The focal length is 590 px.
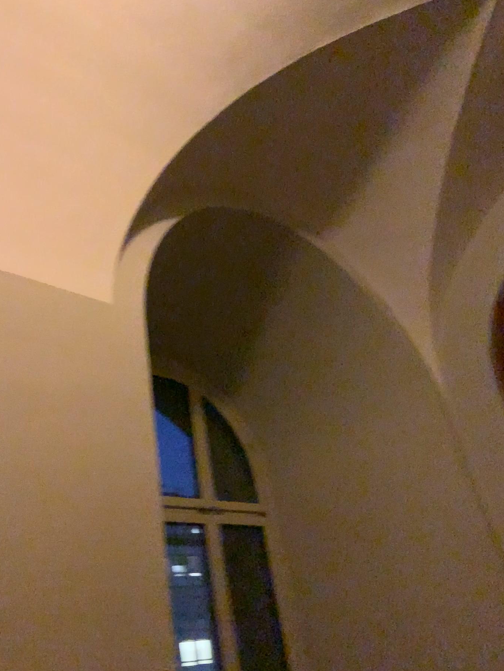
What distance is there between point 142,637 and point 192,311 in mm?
2601

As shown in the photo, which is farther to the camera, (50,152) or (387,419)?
(387,419)

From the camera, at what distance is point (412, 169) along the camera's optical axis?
376 centimetres

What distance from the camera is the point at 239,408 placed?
4.62 meters

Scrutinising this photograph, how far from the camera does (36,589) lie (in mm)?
1608

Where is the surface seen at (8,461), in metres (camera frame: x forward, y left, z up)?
(1.73, 0.71, -0.37)

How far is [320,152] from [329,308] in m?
1.11

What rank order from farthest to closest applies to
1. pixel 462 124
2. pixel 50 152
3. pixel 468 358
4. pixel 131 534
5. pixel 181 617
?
pixel 181 617 → pixel 468 358 → pixel 462 124 → pixel 50 152 → pixel 131 534

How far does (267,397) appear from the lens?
14.8ft

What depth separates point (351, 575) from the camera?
385 cm

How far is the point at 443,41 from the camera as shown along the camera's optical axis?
3.16 metres

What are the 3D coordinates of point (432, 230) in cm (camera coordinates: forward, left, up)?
(402, -122, 71)

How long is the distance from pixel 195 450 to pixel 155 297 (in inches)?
45.8

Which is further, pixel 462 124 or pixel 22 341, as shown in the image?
pixel 462 124

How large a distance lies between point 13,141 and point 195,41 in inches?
36.8

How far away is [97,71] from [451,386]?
9.45ft

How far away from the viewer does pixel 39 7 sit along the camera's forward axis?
2204 millimetres

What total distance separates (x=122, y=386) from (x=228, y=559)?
2.61 m

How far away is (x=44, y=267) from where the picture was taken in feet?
7.17

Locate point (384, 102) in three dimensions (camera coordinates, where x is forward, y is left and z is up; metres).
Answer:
(3.39, -0.76, 1.34)

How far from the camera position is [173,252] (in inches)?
137

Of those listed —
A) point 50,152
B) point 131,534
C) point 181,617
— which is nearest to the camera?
point 131,534

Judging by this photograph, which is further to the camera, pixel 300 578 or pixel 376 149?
pixel 300 578
